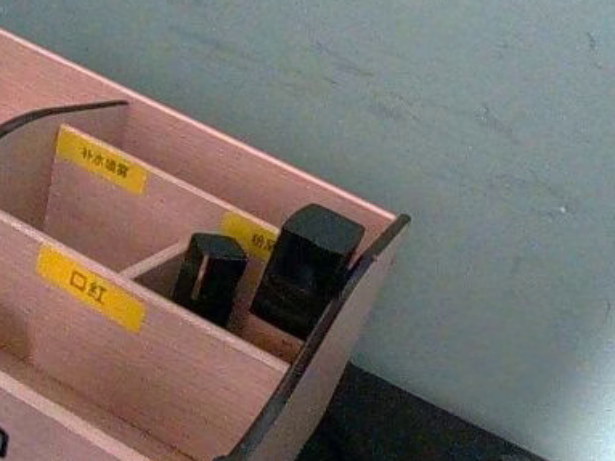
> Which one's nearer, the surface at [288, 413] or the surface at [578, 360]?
the surface at [288, 413]
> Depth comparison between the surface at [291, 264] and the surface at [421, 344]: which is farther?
the surface at [421, 344]
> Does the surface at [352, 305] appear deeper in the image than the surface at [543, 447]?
no
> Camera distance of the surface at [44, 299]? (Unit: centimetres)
25.8 centimetres
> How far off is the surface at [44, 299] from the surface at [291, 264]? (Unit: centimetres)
10.3 centimetres
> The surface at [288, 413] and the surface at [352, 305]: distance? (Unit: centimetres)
5.2 centimetres
